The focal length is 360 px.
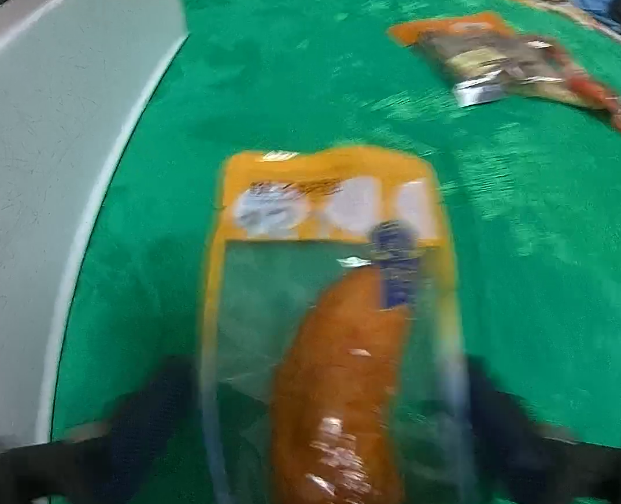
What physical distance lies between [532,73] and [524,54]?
0.029 m

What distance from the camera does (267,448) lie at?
4.09 inches

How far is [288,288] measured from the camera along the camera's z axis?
0.135 metres

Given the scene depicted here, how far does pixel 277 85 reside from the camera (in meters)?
0.212

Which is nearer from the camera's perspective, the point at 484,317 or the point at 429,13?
the point at 484,317

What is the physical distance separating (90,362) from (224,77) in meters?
0.197

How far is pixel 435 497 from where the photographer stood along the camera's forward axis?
9.2 cm

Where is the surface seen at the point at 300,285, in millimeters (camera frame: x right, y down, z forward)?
(-4, 13, 136)

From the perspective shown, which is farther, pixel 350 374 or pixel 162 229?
pixel 162 229

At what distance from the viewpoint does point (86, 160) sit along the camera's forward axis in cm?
13.7

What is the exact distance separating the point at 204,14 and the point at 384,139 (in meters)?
0.270

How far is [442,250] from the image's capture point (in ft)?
0.469

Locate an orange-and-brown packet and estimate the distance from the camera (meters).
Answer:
(477, 55), 0.207 meters

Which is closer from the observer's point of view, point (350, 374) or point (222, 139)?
point (350, 374)

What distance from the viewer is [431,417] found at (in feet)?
0.352

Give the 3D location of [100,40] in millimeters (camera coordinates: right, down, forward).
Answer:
(-104, -105, 130)

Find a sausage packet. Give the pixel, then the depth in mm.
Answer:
(333, 355), 94 mm

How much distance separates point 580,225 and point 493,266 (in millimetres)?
71

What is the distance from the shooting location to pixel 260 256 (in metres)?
0.143
